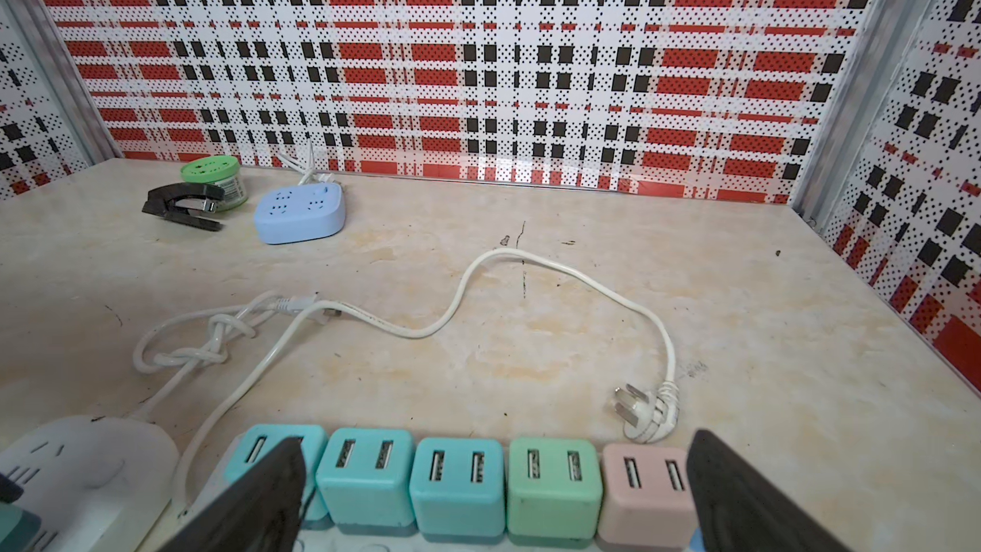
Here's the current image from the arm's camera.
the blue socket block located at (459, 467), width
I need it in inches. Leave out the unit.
1.6
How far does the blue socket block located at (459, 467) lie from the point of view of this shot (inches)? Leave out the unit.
6.7
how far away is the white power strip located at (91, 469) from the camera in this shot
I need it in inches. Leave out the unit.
8.5
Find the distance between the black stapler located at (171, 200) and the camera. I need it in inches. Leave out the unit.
19.0
